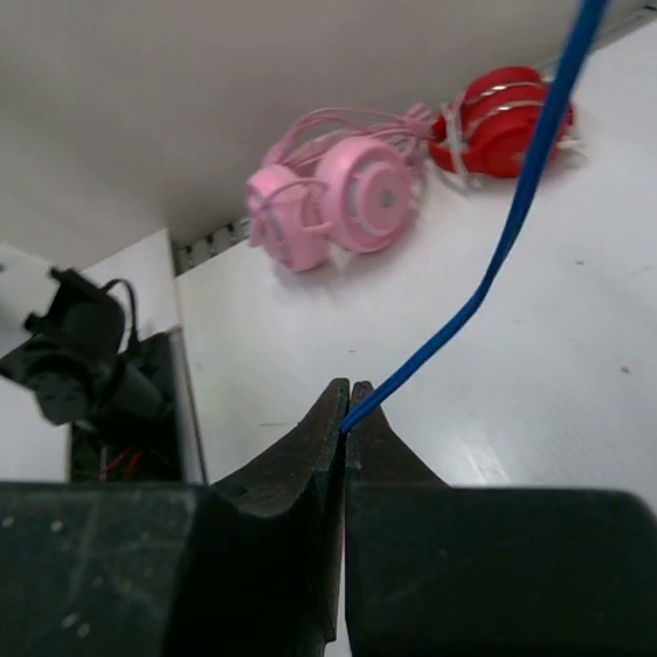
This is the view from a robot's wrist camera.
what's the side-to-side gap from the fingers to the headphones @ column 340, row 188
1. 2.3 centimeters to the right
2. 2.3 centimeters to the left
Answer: 2. 2.3 centimeters to the left
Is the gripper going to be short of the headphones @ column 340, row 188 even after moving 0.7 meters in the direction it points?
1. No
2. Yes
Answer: 1. No
